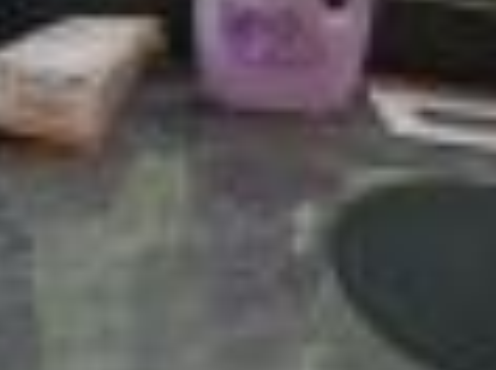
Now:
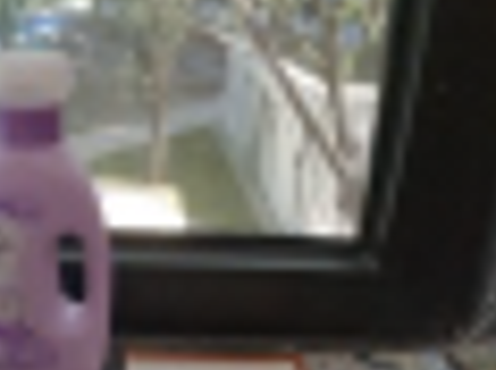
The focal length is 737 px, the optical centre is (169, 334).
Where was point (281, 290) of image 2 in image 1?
out of view
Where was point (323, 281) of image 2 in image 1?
out of view
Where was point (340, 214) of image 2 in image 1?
out of view
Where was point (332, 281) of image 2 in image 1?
out of view
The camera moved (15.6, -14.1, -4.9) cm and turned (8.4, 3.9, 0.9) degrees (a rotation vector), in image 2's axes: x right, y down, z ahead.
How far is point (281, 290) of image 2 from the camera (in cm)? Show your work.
In image 1: out of view, so can't triangulate
Depth ≈ 67.2 cm
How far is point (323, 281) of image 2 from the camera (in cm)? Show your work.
In image 1: out of view, so can't triangulate
Depth ≈ 67.2 cm
